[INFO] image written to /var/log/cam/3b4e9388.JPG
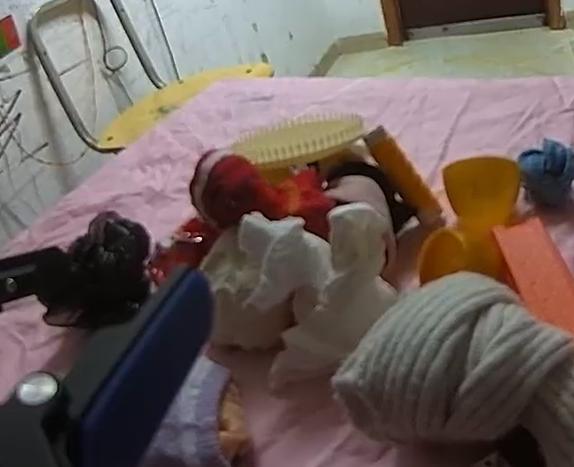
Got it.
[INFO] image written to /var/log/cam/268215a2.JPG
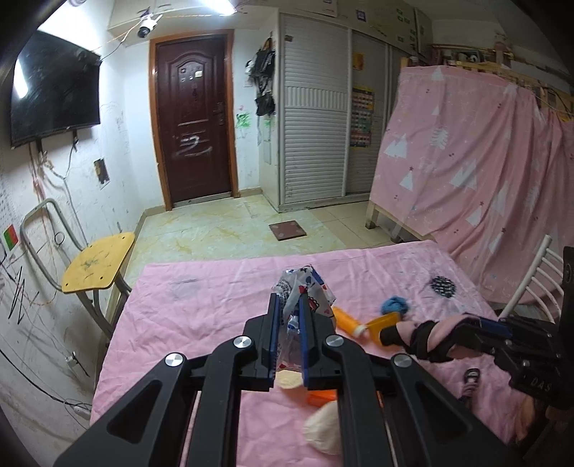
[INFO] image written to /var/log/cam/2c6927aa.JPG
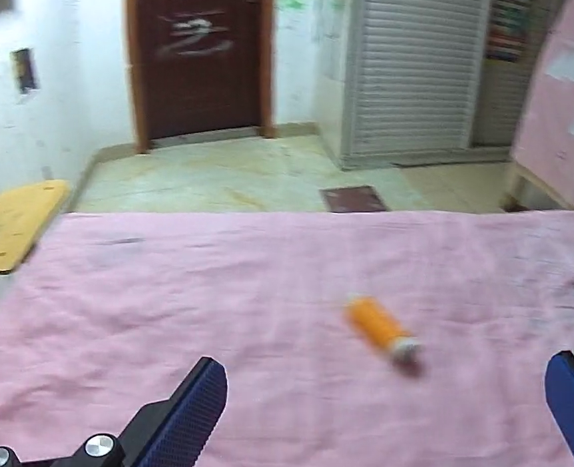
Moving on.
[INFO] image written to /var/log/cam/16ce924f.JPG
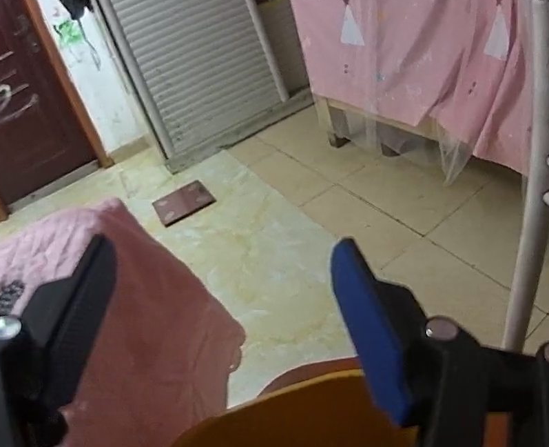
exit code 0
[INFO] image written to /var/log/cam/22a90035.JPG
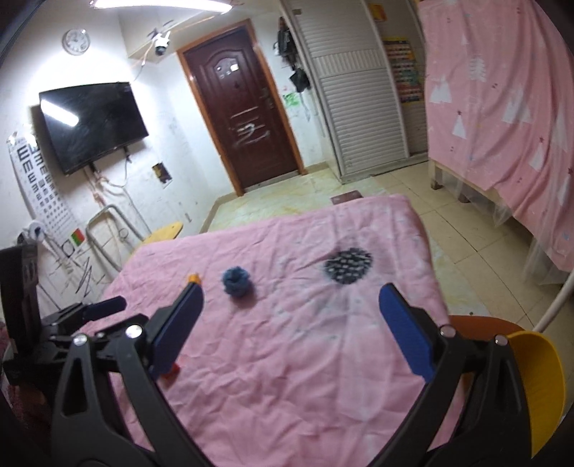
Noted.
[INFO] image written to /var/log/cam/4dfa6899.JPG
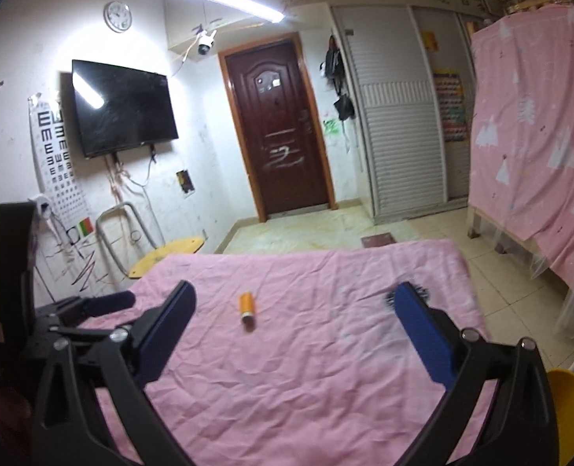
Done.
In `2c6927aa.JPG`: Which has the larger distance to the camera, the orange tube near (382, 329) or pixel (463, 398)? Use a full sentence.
Looking at the orange tube near (382, 329) and pixel (463, 398), the one further back is the orange tube near (382, 329).
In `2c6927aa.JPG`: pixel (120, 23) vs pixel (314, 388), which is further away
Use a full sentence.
Of the pair pixel (120, 23) and pixel (314, 388), the one farther out is pixel (120, 23).
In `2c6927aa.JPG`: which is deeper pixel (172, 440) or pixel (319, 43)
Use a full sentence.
Looking at pixel (172, 440) and pixel (319, 43), the one further back is pixel (319, 43).
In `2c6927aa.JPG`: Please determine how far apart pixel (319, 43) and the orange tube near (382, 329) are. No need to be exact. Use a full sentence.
The Euclidean distance from pixel (319, 43) to the orange tube near (382, 329) measures 231 centimeters.
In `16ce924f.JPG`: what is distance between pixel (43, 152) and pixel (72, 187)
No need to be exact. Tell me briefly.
Pixel (43, 152) and pixel (72, 187) sit about 30 centimeters from each other.
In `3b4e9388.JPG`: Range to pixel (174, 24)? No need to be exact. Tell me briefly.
Looking through the camera, pixel (174, 24) is about 156 centimeters away.
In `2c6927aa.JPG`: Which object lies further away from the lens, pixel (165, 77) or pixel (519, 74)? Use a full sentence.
Ranking pixel (165, 77) and pixel (519, 74) by depth, the farther comes out as pixel (165, 77).
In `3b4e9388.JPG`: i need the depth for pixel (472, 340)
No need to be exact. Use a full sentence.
The estimated depth of pixel (472, 340) from the camera is 15 centimeters.
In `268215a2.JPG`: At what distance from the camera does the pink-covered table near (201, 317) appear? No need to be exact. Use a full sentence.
The picture puts the pink-covered table near (201, 317) at a depth of 26 centimeters.
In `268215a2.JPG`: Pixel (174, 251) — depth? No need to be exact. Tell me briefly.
The picture puts pixel (174, 251) at a depth of 165 centimeters.
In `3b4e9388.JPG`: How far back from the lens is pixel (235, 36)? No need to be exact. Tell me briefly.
In camera coordinates, pixel (235, 36) has a depth of 189 centimeters.
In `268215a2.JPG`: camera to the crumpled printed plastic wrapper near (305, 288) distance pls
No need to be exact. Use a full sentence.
From where the picture was taken, the crumpled printed plastic wrapper near (305, 288) is about 12 centimeters away.
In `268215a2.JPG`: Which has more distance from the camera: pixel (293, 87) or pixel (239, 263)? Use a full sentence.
Comparing pixel (239, 263) with pixel (293, 87), the object at greater depth is pixel (293, 87).
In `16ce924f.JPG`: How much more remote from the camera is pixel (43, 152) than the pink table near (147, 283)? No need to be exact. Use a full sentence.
With the pink table near (147, 283) set to zero depth, pixel (43, 152) sits at 204 centimeters.
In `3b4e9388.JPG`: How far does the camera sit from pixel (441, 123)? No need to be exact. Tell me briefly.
In camera coordinates, pixel (441, 123) has a depth of 36 centimeters.
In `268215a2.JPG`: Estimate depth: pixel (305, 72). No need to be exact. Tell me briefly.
The depth of pixel (305, 72) is 150 centimeters.
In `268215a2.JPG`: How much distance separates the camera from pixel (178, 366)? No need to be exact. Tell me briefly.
Pixel (178, 366) is at a depth of 6 centimeters.
